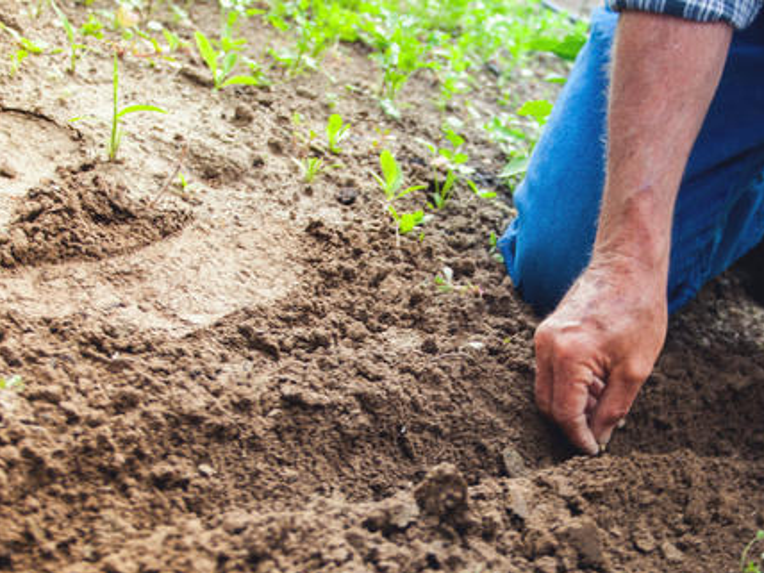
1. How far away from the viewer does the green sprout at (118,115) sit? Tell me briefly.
Depth: 0.797 metres.
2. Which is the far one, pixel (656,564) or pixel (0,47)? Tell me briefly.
I think pixel (0,47).
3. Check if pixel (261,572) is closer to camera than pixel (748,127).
yes
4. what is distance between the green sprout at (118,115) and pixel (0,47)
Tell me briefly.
That's roughly 0.209 metres.
